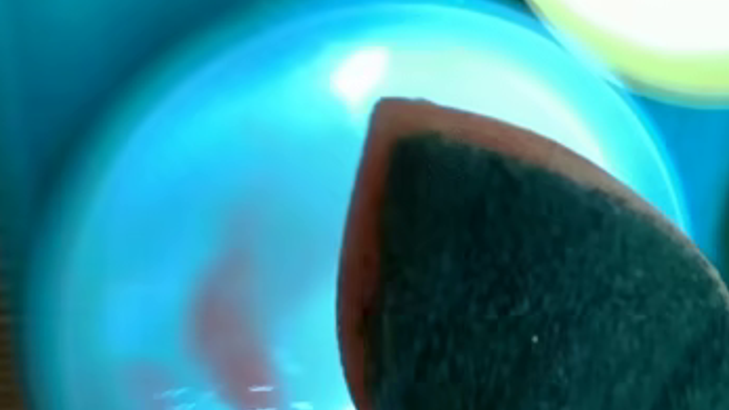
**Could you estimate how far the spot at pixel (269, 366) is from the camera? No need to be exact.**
21 cm

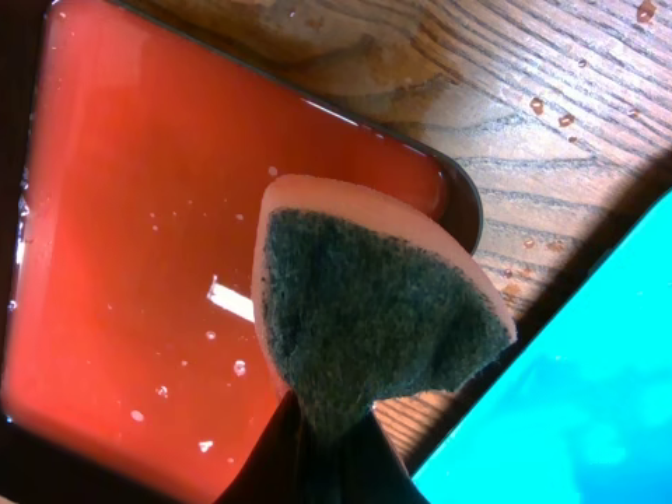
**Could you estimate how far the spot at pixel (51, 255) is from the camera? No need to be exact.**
22 cm

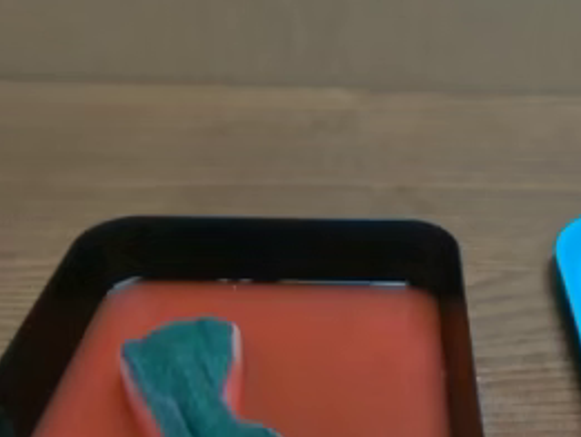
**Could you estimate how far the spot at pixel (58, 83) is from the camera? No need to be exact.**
64 cm

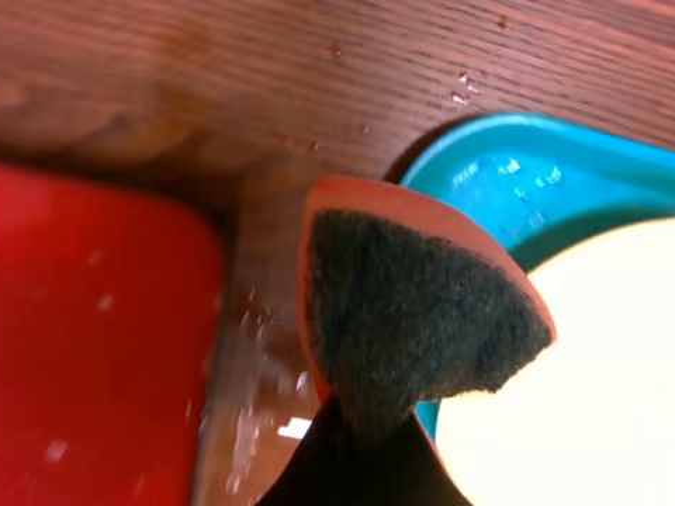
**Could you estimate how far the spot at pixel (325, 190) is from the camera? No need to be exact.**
19 cm

